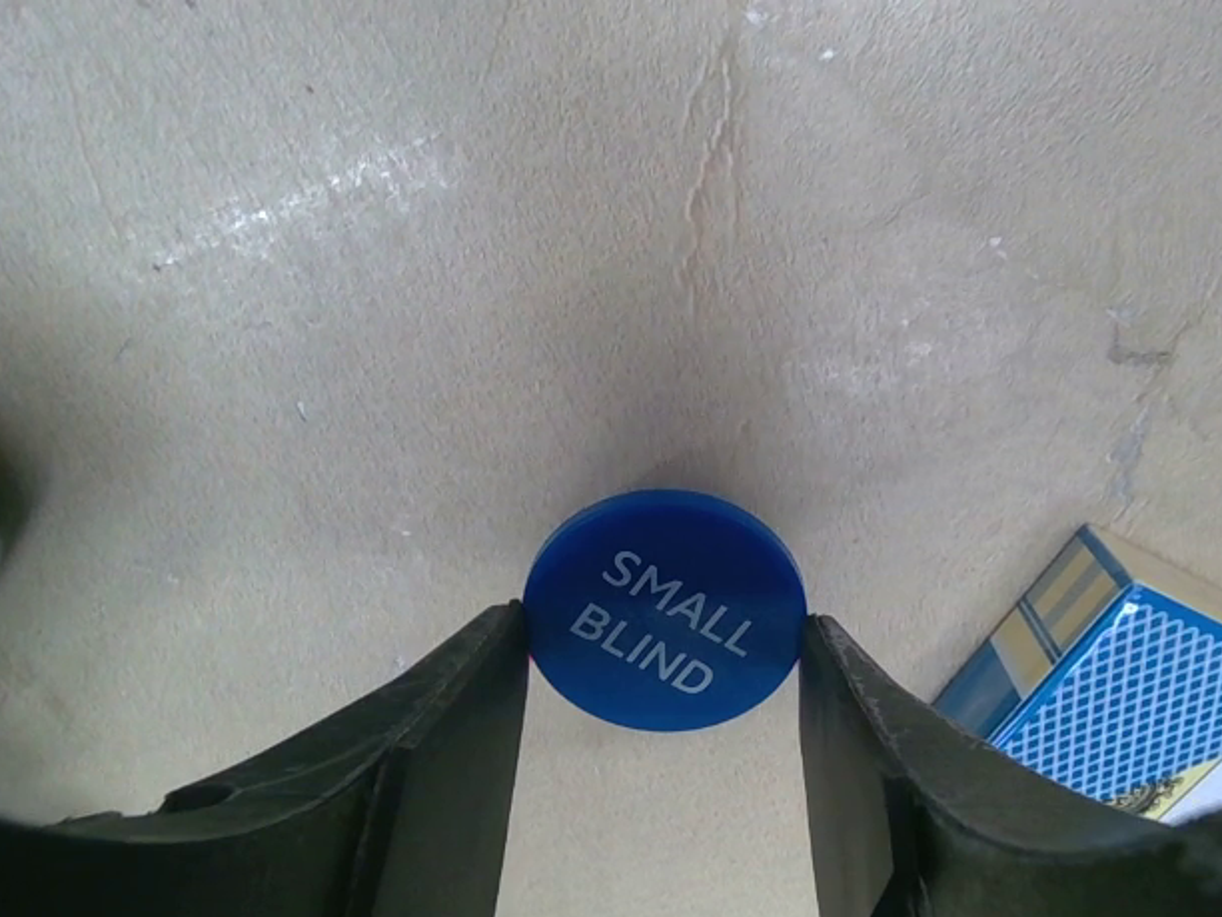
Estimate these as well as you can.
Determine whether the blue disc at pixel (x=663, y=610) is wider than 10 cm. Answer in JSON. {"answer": false}
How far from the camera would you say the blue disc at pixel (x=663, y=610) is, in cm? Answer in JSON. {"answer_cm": 14.4}
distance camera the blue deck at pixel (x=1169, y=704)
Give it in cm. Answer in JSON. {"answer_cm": 16.8}
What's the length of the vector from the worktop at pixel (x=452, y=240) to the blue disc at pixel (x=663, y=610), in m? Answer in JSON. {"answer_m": 0.069}
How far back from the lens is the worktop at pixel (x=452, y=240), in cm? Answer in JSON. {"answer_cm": 13.7}
